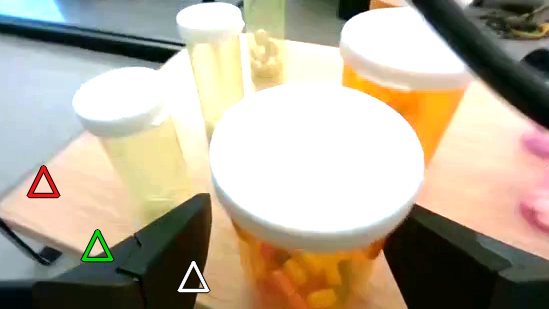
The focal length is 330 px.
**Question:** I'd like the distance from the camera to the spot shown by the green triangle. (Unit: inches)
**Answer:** Depth: 5.0 inches.

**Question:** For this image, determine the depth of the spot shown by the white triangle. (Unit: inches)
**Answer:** Close to 3.4 inches.

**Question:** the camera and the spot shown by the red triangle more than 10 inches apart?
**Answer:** no

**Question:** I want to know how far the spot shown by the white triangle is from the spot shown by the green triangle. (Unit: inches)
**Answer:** Estimated: 2.5 inches.

